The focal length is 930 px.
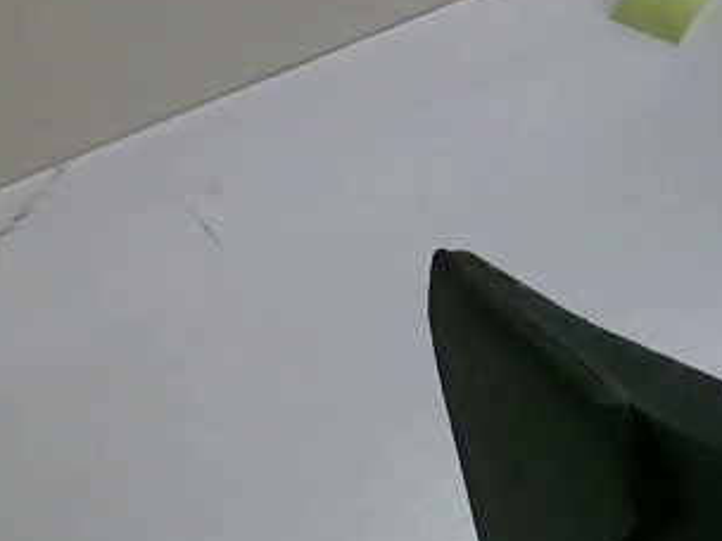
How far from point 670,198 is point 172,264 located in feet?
0.677

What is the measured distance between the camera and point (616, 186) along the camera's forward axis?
15.92 inches

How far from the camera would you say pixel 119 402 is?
35.3cm

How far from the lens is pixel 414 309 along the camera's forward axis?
1.231 ft

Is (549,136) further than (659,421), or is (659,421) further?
(549,136)

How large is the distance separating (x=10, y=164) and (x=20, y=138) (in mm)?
17

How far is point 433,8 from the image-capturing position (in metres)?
0.454

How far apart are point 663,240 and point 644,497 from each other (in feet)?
1.066

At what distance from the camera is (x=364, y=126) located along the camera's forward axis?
0.420 meters

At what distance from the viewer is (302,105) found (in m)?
0.427

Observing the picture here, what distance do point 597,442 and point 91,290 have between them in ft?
1.033

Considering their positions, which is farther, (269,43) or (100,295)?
(269,43)

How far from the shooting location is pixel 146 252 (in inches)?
15.23

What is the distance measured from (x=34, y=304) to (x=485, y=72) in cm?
22.8

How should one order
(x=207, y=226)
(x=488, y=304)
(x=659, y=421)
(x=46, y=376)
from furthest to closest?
(x=207, y=226) > (x=46, y=376) > (x=488, y=304) > (x=659, y=421)

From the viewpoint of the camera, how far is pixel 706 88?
43.1 centimetres

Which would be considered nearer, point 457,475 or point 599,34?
point 457,475

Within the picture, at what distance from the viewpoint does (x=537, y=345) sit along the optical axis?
10.7 centimetres

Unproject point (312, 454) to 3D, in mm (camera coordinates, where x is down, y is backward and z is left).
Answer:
(66, -345, 19)

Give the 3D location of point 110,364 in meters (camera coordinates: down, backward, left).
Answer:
(0.037, -0.361, 0.099)

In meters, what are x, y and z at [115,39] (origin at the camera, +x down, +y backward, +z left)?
(-0.095, -0.364, 0.100)

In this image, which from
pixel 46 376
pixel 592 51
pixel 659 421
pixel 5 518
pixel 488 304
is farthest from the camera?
pixel 592 51

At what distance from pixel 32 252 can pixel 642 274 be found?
249 mm
